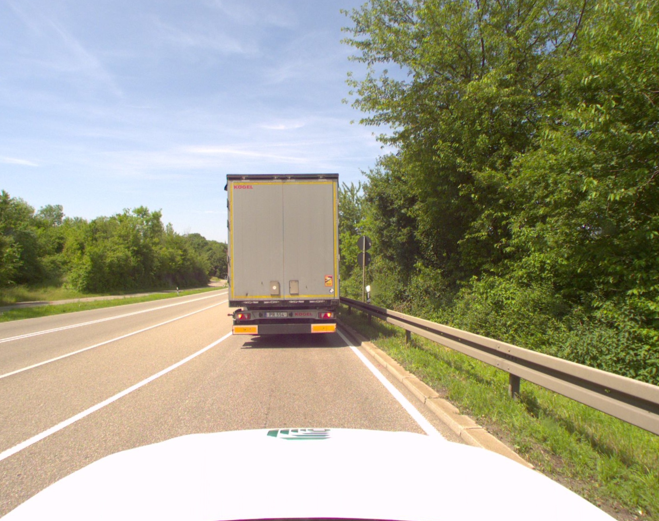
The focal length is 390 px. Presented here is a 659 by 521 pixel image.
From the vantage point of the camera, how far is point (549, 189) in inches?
262

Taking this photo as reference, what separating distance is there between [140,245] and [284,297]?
52420mm

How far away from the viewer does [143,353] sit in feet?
26.4

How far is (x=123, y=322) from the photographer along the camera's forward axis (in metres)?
14.7

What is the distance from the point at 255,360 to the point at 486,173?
209 inches

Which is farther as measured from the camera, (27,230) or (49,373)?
(27,230)

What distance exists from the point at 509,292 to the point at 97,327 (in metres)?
12.9

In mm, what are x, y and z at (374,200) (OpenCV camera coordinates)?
(1796, -2417, 16608)

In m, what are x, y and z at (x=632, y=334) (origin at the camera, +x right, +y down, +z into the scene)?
(4.24, 1.04, 5.91)

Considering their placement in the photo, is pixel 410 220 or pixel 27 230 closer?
pixel 410 220

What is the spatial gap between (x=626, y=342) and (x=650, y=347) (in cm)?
29

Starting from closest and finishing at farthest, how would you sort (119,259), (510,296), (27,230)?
(510,296), (27,230), (119,259)

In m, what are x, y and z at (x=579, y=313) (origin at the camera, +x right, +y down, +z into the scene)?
(4.05, 0.87, 6.78)

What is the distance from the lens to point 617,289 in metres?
6.43

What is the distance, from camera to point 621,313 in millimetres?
6085

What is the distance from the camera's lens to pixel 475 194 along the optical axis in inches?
399

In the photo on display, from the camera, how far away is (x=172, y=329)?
1228 centimetres

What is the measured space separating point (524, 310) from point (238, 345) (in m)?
6.38

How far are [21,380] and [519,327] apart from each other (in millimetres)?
9245

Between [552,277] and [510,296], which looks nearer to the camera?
[552,277]

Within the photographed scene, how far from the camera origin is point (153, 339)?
999 centimetres

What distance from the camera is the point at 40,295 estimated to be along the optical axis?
3616cm

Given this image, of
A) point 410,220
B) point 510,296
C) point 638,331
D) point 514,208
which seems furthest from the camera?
point 410,220
